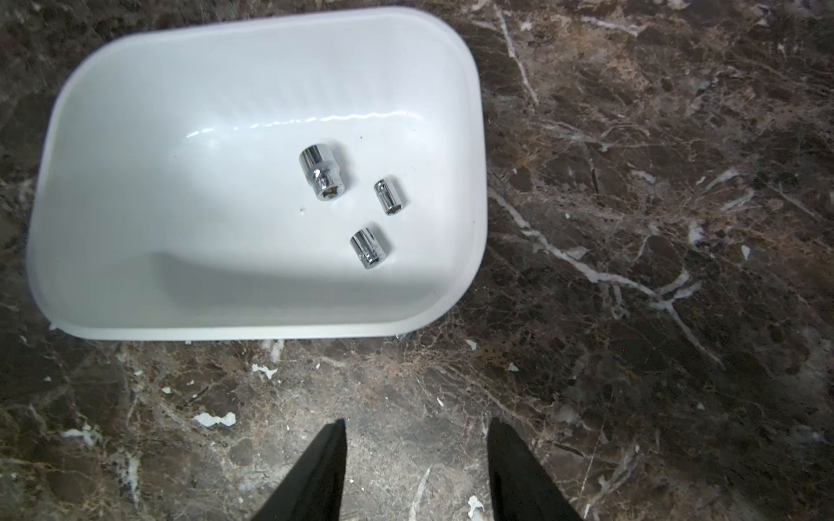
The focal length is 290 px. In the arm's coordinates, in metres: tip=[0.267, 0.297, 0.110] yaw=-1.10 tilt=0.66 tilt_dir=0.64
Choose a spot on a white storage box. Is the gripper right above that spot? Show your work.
White storage box: at (180, 203)
Where the gripper would land: (434, 379)
Error right in the image: about -0.192 m
Error up in the image: about 0.117 m
Image right, in the arm's axes = (cos(yaw), sin(yaw)) = (cos(-1.10), sin(-1.10)) = (0.454, -0.891)
Image up, in the arm's axes = (-sin(yaw), cos(yaw)) = (0.891, 0.454)
Move = error right * image right + error up * image up = -0.192 * (0.454, -0.891) + 0.117 * (0.891, 0.454) = (0.017, 0.224) m
Goal = tip + move = (0.267, 0.297) + (0.017, 0.224) = (0.284, 0.521) m
Distance to move = sqrt(0.017^2 + 0.224^2) = 0.225 m
Lined up (within 0.02 m)? 0.225 >= 0.02, so no
